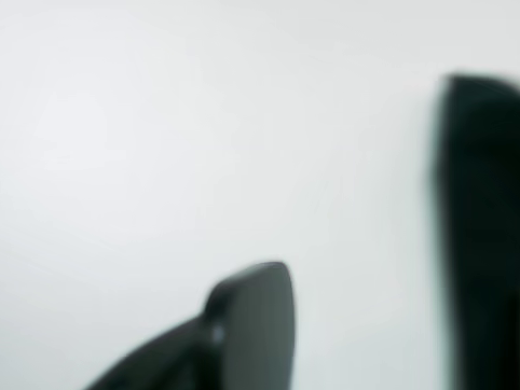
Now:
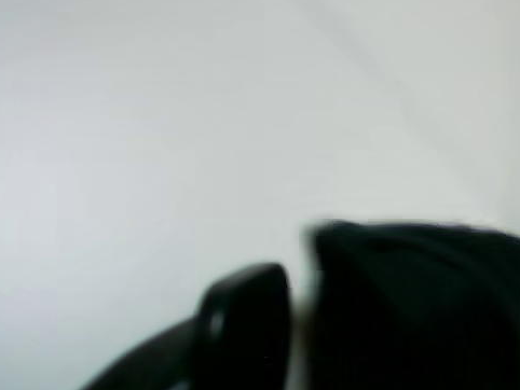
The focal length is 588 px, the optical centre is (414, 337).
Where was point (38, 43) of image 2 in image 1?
out of view
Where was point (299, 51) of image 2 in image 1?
out of view
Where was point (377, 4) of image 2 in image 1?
out of view
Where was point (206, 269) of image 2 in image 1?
[255, 84]
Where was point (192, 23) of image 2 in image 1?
out of view
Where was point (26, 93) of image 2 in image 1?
out of view
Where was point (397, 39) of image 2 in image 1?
out of view
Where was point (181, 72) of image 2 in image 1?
out of view
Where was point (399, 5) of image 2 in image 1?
out of view
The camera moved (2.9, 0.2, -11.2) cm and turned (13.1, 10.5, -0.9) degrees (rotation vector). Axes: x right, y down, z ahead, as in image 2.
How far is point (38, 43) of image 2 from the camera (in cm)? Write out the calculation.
Match in image 1: out of view, so can't triangulate
Depth by eye ≈ 21.9 cm
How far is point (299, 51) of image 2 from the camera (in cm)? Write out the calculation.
Match in image 1: out of view, so can't triangulate
Depth by eye ≈ 28.5 cm
